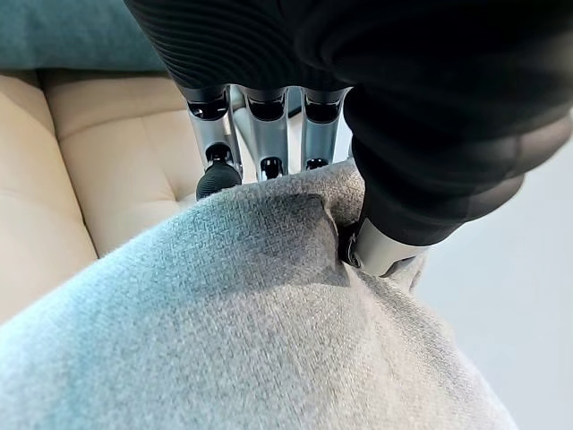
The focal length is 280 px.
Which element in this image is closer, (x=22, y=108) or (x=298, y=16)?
(x=298, y=16)

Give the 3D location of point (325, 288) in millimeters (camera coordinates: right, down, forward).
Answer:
(10, 18, 85)

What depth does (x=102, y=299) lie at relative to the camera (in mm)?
80

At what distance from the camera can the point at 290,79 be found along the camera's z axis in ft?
0.285

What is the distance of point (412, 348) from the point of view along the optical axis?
106 millimetres

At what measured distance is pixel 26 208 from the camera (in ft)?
1.315

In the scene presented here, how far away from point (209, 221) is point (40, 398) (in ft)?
0.214

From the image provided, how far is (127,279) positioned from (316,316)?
0.058 m

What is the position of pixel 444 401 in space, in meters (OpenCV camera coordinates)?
(0.055, 0.063, 0.102)

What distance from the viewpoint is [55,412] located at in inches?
2.94

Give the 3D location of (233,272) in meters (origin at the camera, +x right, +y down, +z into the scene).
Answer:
(-0.018, 0.013, 0.086)

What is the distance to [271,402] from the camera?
0.090 meters

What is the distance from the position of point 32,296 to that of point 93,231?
0.198m

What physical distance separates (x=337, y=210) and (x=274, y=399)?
0.210 ft

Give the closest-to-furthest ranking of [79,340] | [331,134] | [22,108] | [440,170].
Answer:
[440,170], [79,340], [331,134], [22,108]

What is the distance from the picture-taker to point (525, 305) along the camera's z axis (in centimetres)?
53.3

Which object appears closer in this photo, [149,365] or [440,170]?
[440,170]

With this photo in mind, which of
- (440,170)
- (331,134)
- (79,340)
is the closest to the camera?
(440,170)

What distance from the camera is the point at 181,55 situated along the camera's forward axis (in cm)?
7.9

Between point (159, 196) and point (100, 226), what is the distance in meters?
0.117

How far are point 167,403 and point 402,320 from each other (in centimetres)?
8.4

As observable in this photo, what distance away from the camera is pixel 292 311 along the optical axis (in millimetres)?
85

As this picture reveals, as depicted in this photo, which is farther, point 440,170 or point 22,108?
point 22,108
